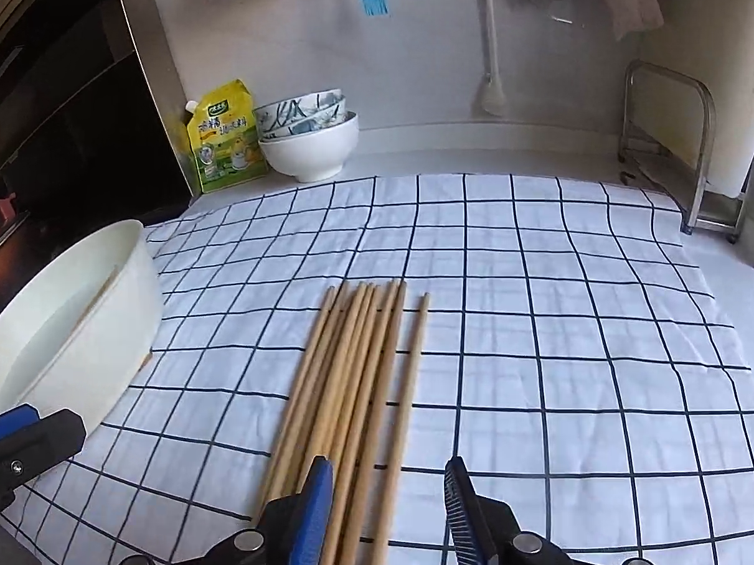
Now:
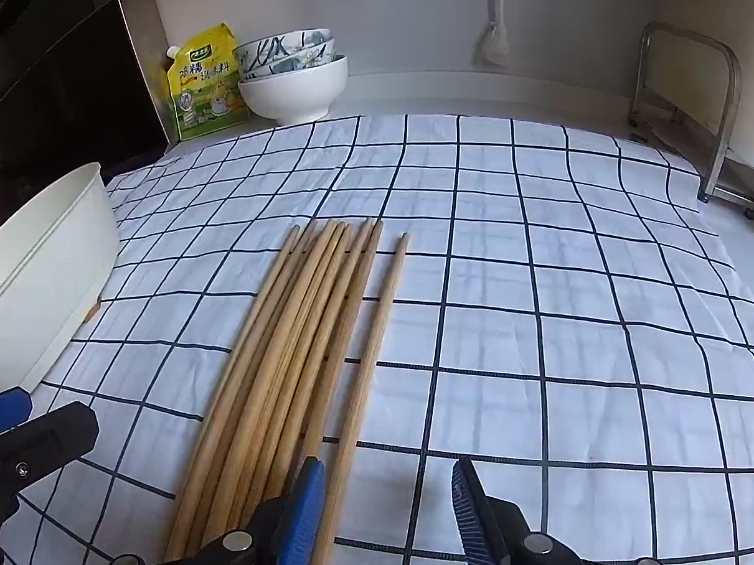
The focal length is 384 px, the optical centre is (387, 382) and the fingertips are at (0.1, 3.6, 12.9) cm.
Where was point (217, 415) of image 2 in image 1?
[284, 451]
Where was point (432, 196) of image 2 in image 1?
[446, 255]
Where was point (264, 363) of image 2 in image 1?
[321, 408]
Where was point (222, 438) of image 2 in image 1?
[290, 470]
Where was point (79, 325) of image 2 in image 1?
[135, 372]
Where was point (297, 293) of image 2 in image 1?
[342, 348]
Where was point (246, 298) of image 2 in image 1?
[296, 353]
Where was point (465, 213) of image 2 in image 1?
[475, 271]
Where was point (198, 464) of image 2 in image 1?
[271, 492]
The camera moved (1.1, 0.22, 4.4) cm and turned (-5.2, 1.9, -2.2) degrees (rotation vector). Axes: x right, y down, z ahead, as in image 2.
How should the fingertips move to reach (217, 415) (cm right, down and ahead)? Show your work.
Match in image 1: (284, 451)
Lens distortion: too large to triangulate
Estimated depth ≈ 15.4 cm
Right of the camera ≈ -7.4 cm
Down from the camera ≈ 1.4 cm
From the fingertips = (right, down, depth) - fingertips = (-7.4, 1.4, 15.4) - (0.1, 3.6, 12.9) = (-7.5, -2.2, 2.5) cm
If I closed now, would that point be between the fingertips? no
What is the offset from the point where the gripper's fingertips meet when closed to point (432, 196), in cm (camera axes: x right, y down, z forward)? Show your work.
Match in image 1: (446, 255)
Lens distortion: too large to triangulate
Estimated depth ≈ 24.5 cm
Right of the camera ≈ 3.1 cm
Down from the camera ≈ -13.0 cm
From the fingertips = (right, down, depth) - fingertips = (3.1, -13.0, 24.5) - (0.1, 3.6, 12.9) = (3.0, -16.6, 11.6) cm
If I closed now, would that point be between the fingertips? no
